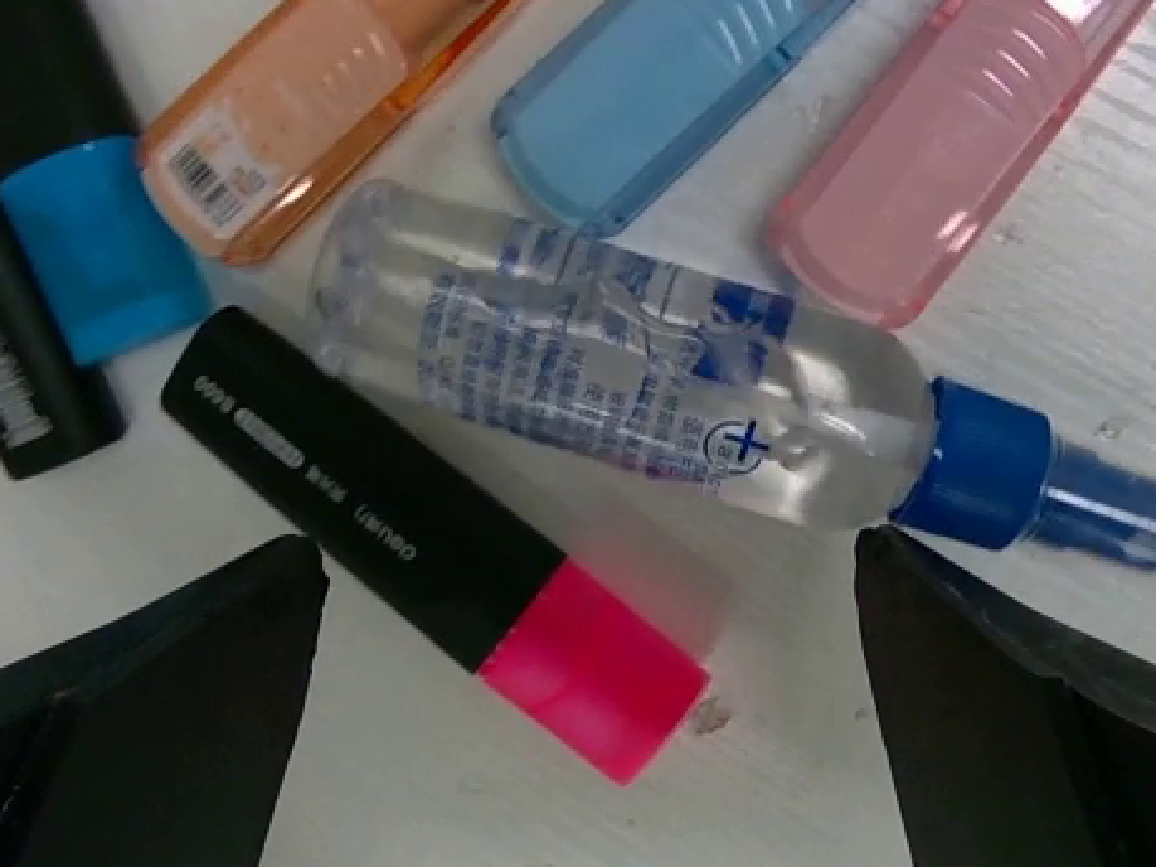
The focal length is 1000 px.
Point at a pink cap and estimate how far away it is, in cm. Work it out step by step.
Location: (580, 661)
Edge pixels: (522, 617), (672, 732)
Span in pixels = √((672 - 522)² + (732 - 617)²) = 189 px
True span ≈ 3.2 cm
Depth = focal length · true span / span in pixels = 1000 · 3.2 / 189 = 16.9 cm
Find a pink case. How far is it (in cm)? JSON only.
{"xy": [973, 102], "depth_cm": 13.8}
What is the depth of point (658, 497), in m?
0.171
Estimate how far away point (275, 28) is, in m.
0.150
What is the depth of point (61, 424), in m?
0.176
